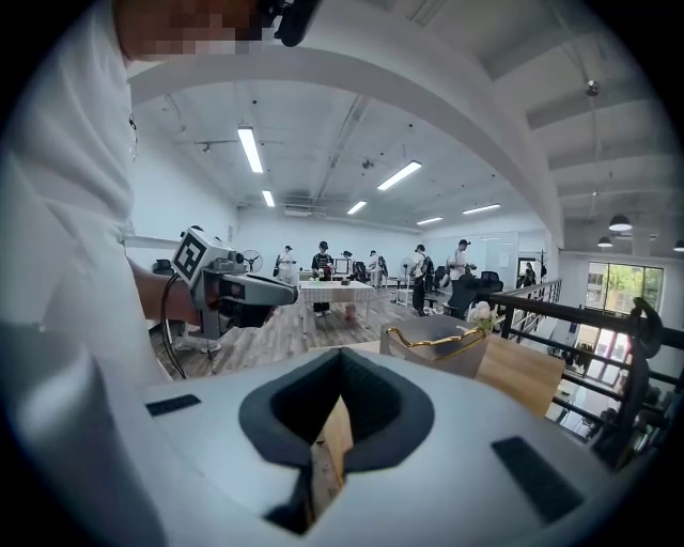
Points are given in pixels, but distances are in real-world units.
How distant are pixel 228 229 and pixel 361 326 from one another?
4.936m

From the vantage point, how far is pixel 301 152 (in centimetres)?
289.6

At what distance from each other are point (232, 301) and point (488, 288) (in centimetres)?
301.4

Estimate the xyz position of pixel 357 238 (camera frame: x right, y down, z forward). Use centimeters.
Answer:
(59.8, -121.0, 598.5)

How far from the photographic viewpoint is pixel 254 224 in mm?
5265

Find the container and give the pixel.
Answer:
(454, 354)

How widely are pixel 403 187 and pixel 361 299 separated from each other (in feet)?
12.582

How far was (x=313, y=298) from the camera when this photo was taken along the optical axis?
2.414 meters

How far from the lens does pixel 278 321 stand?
2.871m

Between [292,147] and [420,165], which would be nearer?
[420,165]

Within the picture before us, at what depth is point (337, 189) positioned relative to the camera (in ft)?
15.710

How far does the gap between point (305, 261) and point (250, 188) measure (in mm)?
2975

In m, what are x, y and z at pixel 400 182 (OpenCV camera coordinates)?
(1.692, -2.564, 4.161)

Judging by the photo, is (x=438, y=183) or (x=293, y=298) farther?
(x=438, y=183)

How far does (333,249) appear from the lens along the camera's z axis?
582.1 centimetres

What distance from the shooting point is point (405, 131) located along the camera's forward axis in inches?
89.67

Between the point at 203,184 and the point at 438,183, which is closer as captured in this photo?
the point at 203,184

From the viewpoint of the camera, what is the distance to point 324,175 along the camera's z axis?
3.748 m
